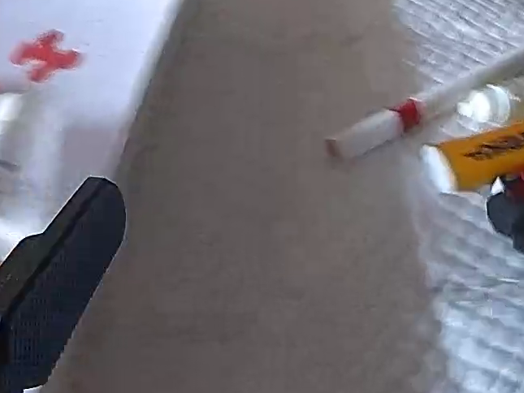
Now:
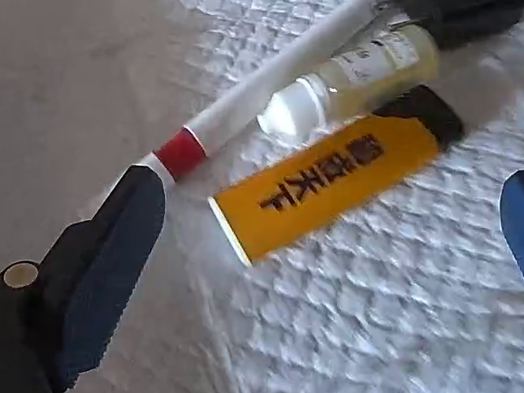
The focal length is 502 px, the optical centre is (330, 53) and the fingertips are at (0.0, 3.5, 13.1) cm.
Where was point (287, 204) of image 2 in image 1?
[483, 158]
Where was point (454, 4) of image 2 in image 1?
out of view
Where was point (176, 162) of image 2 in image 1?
[407, 120]
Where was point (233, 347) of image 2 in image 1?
[430, 247]
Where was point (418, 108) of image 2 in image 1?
out of view
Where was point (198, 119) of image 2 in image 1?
[419, 96]
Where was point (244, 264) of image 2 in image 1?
[443, 194]
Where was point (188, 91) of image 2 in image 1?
[406, 80]
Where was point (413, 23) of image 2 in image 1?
out of view
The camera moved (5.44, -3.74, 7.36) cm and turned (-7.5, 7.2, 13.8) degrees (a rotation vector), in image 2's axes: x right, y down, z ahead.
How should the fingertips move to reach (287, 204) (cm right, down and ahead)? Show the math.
In image 1: (483, 158)
Lens distortion: small
Without the rotation = (483, 158) rotated by (7.5, -7.2, -13.8) degrees = (427, 59)
Shift in y = 59 − 204 = -145 px
Pixels from centre = 59 − 53 = 6 px
Depth = (focal length × move down − pixels from centre × move ahead) / shift = (502 × (-3.74) − 6 × 7.36) / (-145) = (-1877.48 − 44.16) / (-145) = -1921.64 / (-145) = 13.3 cm
Right of the camera = (x − centre x) × depth / focal length = (287 − 330) × 13.3 / 502 = -1.1 cm
Down from the camera = (y − centre y) × depth / focal length = (204 − 53) × 13.3 / 502 = 4.0 cm
Offset = (right, down, depth) − fingertips = (-1.1, 4.0, 13.3) − (0.0, 3.5, 13.1) = (-1.1, 0.5, 0.2) cm
Between the fingers? yes
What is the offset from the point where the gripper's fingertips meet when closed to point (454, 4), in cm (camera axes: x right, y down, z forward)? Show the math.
In image 1: out of view, so can't triangulate
Depth ≈ 17.4 cm
Right of the camera = (x − centre x) × depth / focal length = (454 − 330) × 17.4 / 502 = 4.3 cm
Down from the camera = (y − centre y) × depth / focal length = (4 − 53) × 17.4 / 502 = -1.7 cm
Offset = (right, down, depth) − fingertips = (4.3, -1.7, 17.4) − (0.0, 3.5, 13.1) = (4.3, -5.2, 4.3) cm
Between the fingers? no
